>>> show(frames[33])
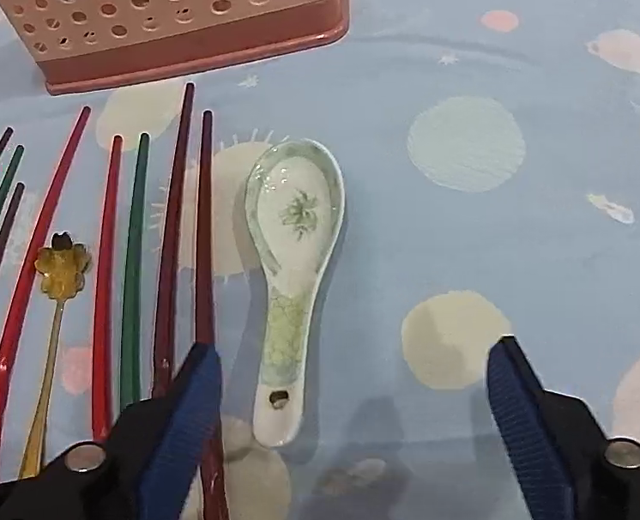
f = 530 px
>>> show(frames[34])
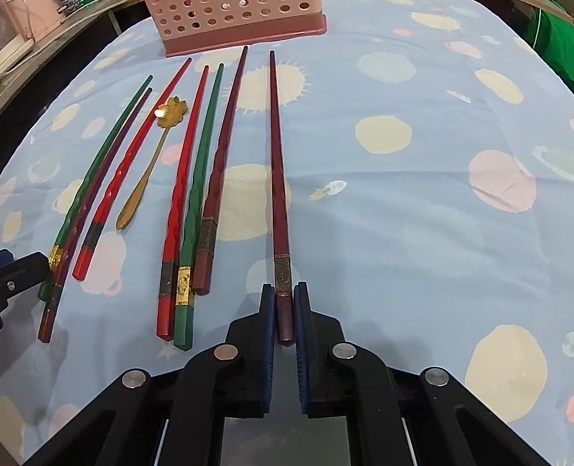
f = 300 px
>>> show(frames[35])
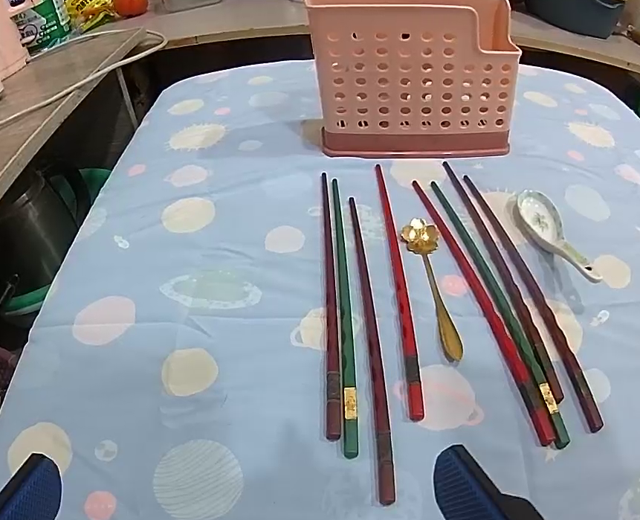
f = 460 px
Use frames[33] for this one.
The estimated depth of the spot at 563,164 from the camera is 7.4 inches.
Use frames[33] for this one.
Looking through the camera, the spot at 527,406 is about 3.6 inches away.
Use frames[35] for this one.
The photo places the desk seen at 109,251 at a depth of 13.5 inches.
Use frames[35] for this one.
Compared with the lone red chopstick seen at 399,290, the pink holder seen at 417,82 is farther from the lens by 2.7 inches.
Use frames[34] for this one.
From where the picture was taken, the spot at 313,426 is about 3.9 inches away.
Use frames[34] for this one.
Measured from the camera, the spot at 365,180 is 6.0 inches away.
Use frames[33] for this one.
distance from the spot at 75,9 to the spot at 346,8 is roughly 5.6 inches
